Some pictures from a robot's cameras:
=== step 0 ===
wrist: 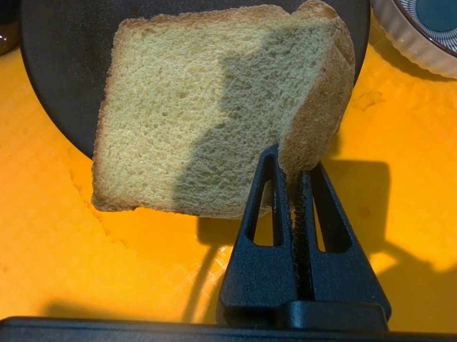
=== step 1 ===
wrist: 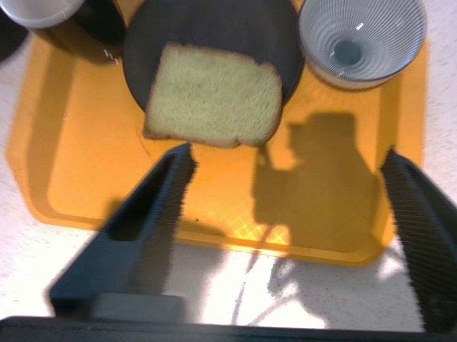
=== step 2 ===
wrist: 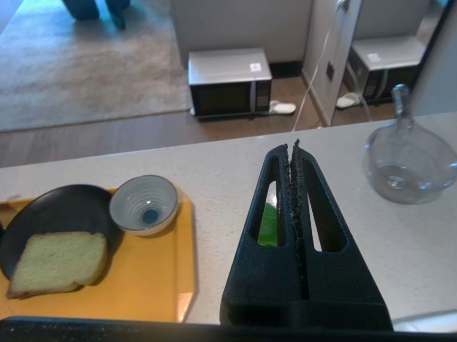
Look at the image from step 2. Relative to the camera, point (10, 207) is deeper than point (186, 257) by 4in.
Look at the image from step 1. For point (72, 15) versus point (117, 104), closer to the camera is point (72, 15).
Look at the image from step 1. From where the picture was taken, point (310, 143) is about 13in away.
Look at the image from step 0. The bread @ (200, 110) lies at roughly 6in from the camera.
